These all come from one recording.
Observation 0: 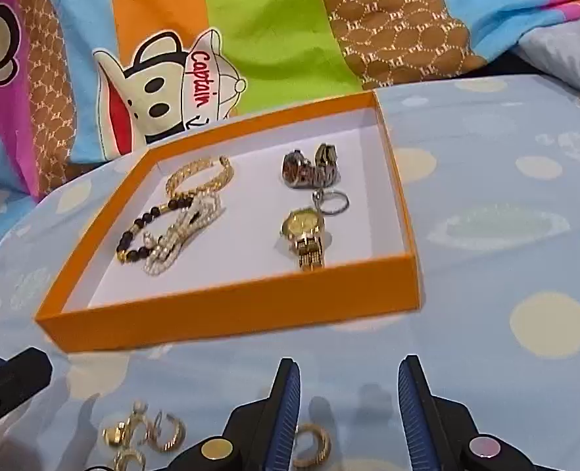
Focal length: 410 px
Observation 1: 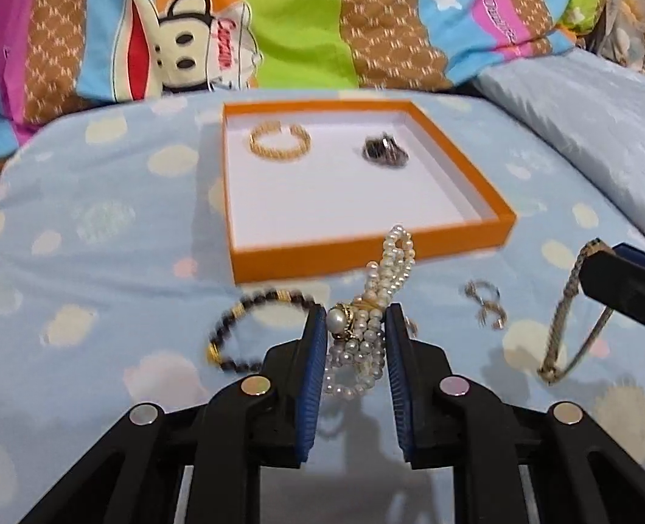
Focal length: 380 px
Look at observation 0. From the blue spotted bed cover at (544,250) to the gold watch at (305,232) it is 121 mm.
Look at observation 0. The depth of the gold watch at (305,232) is 212 mm.
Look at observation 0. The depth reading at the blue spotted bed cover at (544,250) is 168 mm.
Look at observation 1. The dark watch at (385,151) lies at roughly 335 mm from the camera.
